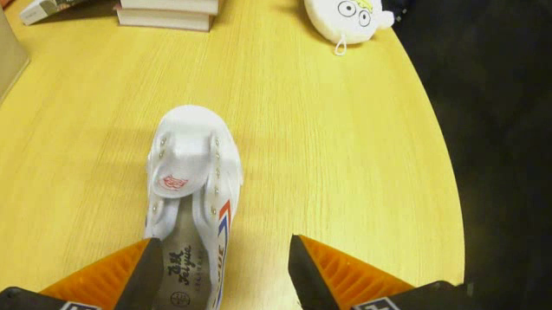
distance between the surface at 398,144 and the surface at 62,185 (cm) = 43.3
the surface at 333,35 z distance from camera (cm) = 44.4
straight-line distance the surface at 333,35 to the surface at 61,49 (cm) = 47.1
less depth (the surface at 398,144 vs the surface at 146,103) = surface at 146,103
